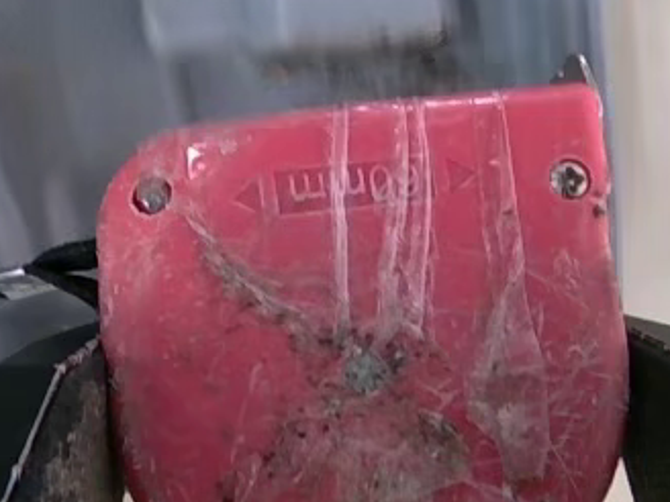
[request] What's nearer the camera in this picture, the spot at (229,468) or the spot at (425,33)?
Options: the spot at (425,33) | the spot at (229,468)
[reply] the spot at (229,468)
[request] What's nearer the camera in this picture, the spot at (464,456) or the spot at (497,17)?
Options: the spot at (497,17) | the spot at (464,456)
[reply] the spot at (464,456)
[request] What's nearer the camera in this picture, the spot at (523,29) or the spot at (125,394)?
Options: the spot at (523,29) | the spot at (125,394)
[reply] the spot at (125,394)
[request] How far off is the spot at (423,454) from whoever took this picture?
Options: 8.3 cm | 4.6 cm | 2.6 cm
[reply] 8.3 cm
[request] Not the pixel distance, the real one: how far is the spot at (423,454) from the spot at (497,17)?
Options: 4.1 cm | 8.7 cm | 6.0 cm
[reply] 8.7 cm
